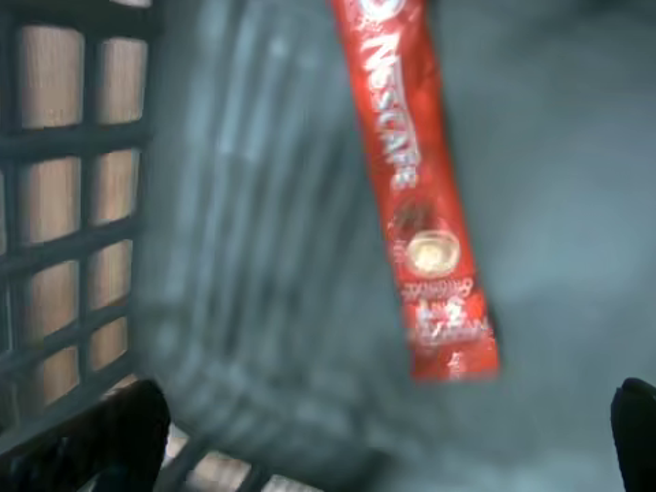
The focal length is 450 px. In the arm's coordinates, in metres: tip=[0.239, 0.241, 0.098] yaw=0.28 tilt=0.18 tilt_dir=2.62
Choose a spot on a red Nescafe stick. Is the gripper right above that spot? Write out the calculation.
Red Nescafe stick: at (421, 205)
Going straight down, the gripper lands at: (417, 274)
Offset right in the image ~ 0.000 m
Offset up in the image ~ 0.026 m
Image right, in the arm's axes = (cos(yaw), sin(yaw)) = (cos(0.28), sin(0.28)) = (0.961, 0.276)
Image up, in the arm's axes = (-sin(yaw), cos(yaw)) = (-0.276, 0.961)
Move = offset right * image right + offset up * image up = 0.000 * (0.961, 0.276) + 0.026 * (-0.276, 0.961) = (-0.007, 0.025) m
Goal = tip + move = (0.239, 0.241) + (-0.007, 0.025) = (0.232, 0.266) m
Distance to move = sqrt((-0.007)**2 + 0.025**2) = 0.026 m
Lined up (within 0.02 m)? 0.026 >= 0.02, so no
